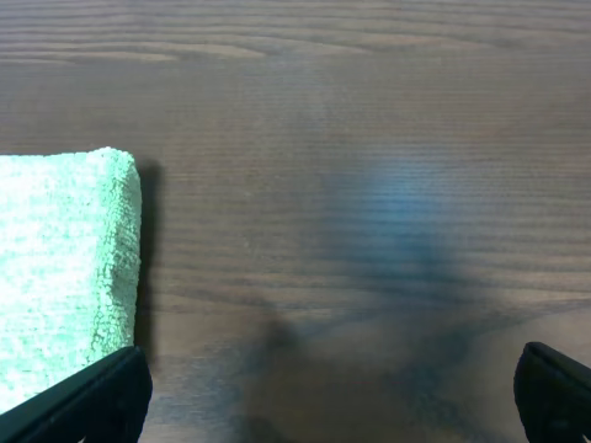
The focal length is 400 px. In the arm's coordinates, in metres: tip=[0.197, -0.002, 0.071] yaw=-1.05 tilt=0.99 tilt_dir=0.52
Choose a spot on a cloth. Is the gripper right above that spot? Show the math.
Cloth: at (33, 214)
Where the gripper would land: (324, 403)
Error right in the picture: about -0.124 m
Error up in the picture: about 0.069 m
Picture right, in the arm's axes = (cos(yaw), sin(yaw)) = (cos(-1.05), sin(-1.05)) = (0.498, -0.867)
Picture up, in the arm's axes = (-sin(yaw), cos(yaw)) = (0.867, 0.498)
Move = error right * picture right + error up * picture up = -0.124 * (0.498, -0.867) + 0.069 * (0.867, 0.498) = (-0.002, 0.142) m
Target = tip + move = (0.197, -0.002) + (-0.002, 0.142) = (0.195, 0.140) m
Length of the move = sqrt((-0.002)^2 + 0.142^2) = 0.142 m
Lined up (within 0.02 m)? 0.142 >= 0.02, so no
